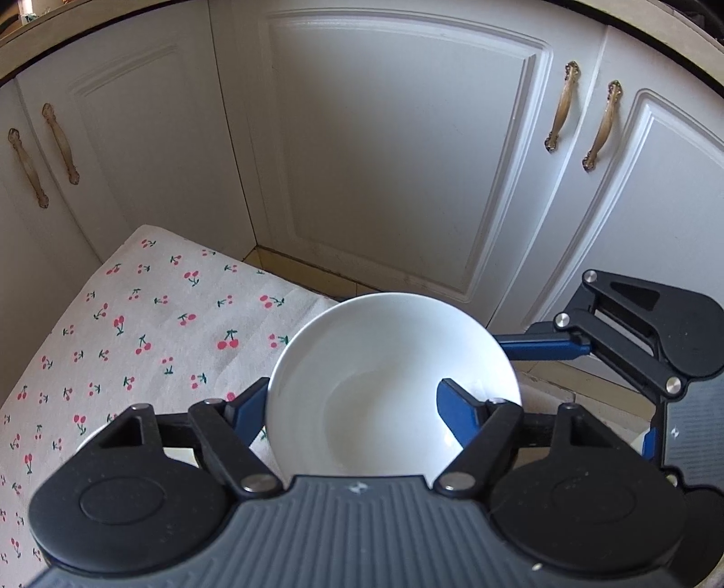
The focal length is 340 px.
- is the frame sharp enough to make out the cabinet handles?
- Yes, they're clear
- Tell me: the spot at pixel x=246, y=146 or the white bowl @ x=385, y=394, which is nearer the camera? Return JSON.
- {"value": "white bowl @ x=385, y=394"}
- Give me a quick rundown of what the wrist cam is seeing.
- A black gripper with blue pads is in the foreground, right up against a plain white round container. Behind it is a white cloth with a small red cherry print, and white cabinet doors with ornate handles fill the background. Another black and blue gripper-like part comes in from the right.
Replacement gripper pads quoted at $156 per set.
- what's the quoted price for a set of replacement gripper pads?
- $156 per set
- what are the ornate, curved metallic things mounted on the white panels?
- They're cabinet door handles.
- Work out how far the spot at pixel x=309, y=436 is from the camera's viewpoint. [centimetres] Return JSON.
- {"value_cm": 14.0}
